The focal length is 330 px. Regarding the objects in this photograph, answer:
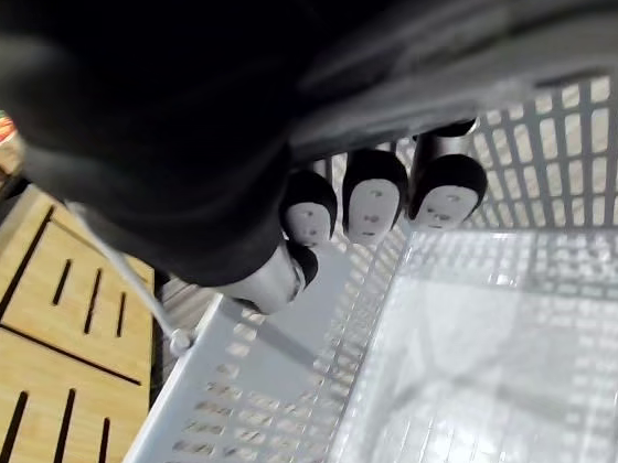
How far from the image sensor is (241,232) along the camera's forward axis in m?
0.070

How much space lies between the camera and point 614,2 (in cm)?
4.9

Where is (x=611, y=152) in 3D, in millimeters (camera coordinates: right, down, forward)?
(198, -51, 222)

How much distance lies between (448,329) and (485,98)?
273 mm

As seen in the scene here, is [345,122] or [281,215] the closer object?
[345,122]

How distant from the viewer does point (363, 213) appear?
100 mm

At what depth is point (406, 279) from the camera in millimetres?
336

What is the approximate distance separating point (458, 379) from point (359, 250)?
134 millimetres

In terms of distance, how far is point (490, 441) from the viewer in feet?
0.784

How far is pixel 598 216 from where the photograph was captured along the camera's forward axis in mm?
278

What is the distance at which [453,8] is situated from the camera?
5.3cm

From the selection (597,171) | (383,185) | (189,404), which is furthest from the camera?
(597,171)

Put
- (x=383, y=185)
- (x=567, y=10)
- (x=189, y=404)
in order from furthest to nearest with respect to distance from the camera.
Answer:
(x=189, y=404) > (x=383, y=185) > (x=567, y=10)

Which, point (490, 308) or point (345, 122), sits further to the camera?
point (490, 308)

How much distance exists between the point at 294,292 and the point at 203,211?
5.1 centimetres

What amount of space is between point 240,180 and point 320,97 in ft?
0.071

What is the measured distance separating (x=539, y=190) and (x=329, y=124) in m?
0.274

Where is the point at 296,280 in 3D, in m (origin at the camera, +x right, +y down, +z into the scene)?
(-0.004, 0.016, 0.106)

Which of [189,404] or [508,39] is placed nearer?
[508,39]

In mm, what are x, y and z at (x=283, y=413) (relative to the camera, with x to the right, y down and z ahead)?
(-18, 129, 227)

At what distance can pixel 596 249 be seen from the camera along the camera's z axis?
27.7 cm

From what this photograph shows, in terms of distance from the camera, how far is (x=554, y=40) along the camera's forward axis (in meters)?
0.055

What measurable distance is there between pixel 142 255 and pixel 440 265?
0.306 meters
